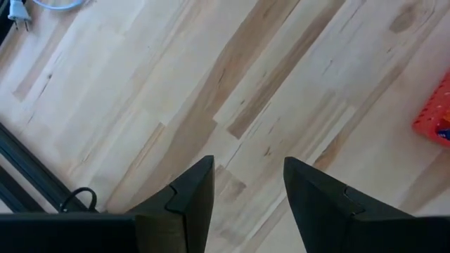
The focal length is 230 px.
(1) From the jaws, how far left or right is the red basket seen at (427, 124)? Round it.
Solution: right: 18 cm
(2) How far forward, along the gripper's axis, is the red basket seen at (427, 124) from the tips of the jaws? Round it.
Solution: 10 cm
